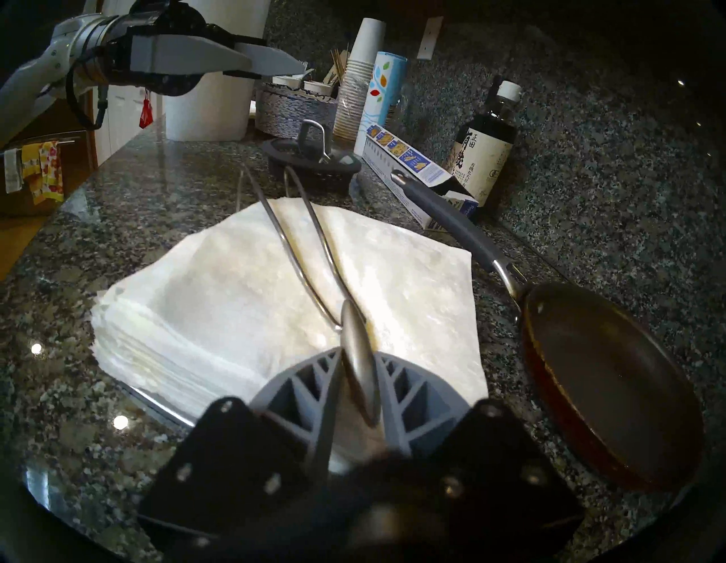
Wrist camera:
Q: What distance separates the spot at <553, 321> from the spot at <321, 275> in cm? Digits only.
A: 21.6
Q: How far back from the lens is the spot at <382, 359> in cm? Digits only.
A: 11.0
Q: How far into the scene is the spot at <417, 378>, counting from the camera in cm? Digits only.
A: 9.5
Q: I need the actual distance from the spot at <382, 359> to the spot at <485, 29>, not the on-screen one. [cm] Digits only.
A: 66.4
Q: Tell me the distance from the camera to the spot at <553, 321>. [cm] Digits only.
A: 23.4
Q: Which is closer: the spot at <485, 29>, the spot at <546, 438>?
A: spot at <546, 438>
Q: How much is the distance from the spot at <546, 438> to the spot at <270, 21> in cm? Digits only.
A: 122.4
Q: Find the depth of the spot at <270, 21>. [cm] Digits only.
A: 77.3
